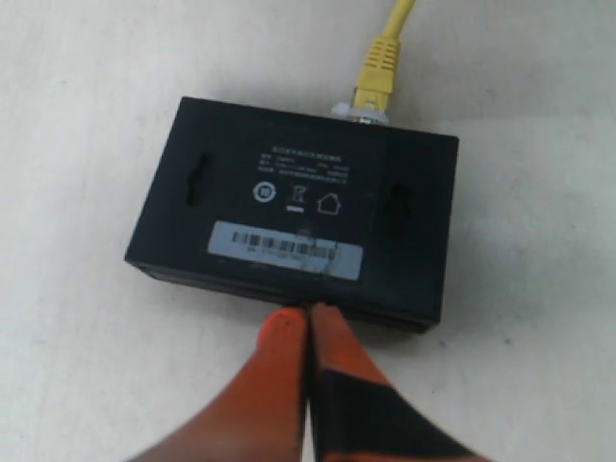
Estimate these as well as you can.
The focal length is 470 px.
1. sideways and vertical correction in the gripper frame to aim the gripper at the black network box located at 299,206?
Left by 0.3 cm, then up by 2.8 cm.
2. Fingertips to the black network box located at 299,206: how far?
About 3.3 cm.
